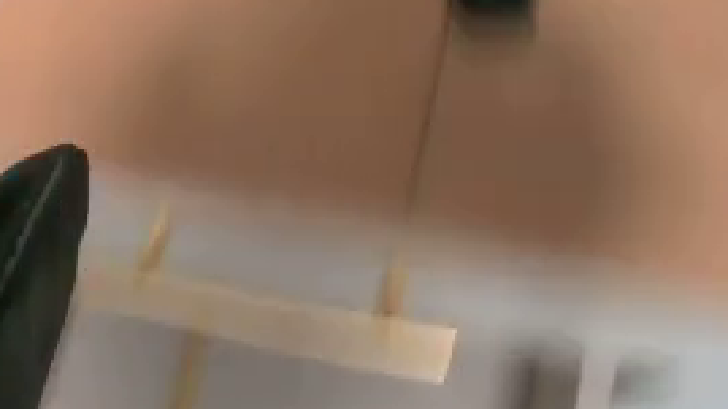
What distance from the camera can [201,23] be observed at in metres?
0.226

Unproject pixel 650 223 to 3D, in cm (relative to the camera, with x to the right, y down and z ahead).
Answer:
(6.9, 0.4, 21.3)

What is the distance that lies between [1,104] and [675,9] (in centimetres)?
17.3

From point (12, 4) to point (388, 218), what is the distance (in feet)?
0.367

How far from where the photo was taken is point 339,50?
22.5cm

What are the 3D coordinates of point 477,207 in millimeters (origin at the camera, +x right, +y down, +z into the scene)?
(28, 1, 215)

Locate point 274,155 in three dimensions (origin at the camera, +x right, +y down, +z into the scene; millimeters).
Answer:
(-22, -12, 217)

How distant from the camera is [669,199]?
21.4 cm

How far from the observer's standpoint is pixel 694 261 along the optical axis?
0.210m

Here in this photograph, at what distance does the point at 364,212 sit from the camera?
0.703 feet

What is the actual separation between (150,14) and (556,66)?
105mm

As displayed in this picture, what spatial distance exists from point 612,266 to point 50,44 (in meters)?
0.150

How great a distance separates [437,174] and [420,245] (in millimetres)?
18

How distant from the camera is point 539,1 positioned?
23.0 centimetres

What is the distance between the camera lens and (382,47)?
22.6 centimetres

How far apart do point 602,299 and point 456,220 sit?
1.54 inches

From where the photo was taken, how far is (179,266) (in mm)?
211

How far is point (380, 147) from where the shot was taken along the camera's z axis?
0.717 ft
